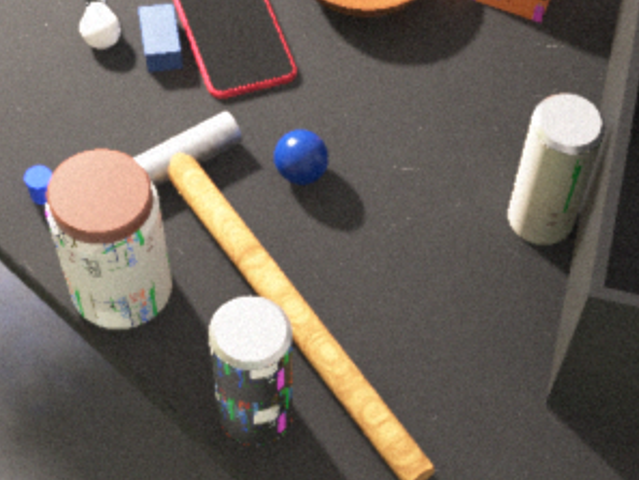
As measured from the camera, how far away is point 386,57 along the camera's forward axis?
1.16 m

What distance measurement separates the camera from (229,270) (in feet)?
3.44

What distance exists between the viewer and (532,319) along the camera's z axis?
3.380ft

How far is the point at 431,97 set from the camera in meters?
1.14

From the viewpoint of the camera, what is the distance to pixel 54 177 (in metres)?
0.93

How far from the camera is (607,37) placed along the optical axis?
1177 mm

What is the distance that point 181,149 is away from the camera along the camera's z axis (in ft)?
3.52
